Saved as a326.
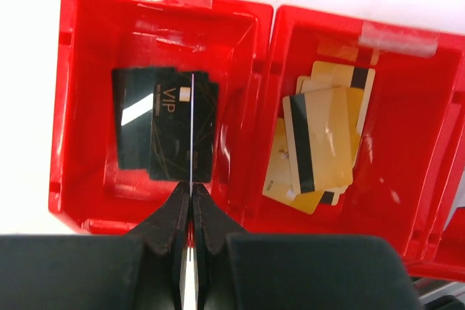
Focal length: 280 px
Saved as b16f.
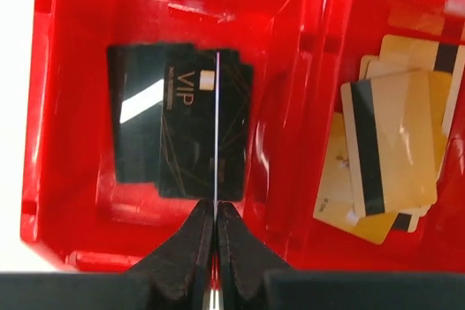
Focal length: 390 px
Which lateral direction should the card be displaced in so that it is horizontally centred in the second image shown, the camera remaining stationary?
left
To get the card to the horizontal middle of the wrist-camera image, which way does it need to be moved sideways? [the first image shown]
left
